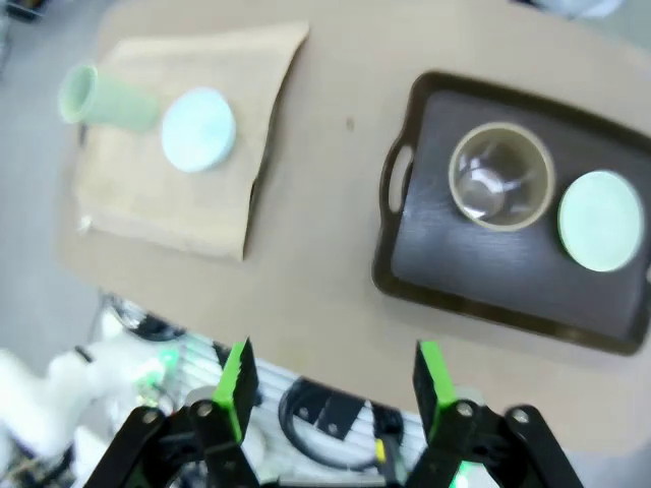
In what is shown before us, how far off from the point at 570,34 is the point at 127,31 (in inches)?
30.33

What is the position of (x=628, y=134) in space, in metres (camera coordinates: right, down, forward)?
(0.388, -0.152, 0.344)

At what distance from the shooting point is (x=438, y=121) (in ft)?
1.411

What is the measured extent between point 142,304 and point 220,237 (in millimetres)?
220

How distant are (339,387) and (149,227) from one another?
1.243 ft

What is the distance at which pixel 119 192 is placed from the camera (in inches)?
22.21

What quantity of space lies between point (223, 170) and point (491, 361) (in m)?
0.454

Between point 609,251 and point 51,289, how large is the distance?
8.778ft

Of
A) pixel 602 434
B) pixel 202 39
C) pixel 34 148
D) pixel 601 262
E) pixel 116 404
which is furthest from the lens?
pixel 34 148

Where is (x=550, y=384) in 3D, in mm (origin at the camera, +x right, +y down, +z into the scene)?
(301, 178, 411)

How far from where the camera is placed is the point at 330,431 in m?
0.642

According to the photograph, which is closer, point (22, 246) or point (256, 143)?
point (256, 143)

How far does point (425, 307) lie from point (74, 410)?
611 mm

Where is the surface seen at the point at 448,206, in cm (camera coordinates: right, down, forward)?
(14.9, -5.6, 43.5)

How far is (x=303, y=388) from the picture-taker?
0.654 meters

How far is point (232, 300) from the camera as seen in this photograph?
53.1 cm

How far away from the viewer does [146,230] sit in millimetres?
565

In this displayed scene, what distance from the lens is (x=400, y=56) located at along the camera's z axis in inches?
17.26

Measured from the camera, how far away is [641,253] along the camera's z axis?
36.3cm

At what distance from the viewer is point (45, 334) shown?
201.4cm

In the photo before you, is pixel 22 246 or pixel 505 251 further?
pixel 22 246

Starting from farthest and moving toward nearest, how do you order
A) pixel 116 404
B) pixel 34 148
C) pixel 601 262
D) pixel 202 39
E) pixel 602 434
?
pixel 34 148 → pixel 116 404 → pixel 202 39 → pixel 602 434 → pixel 601 262

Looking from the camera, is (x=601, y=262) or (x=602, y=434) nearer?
(x=601, y=262)
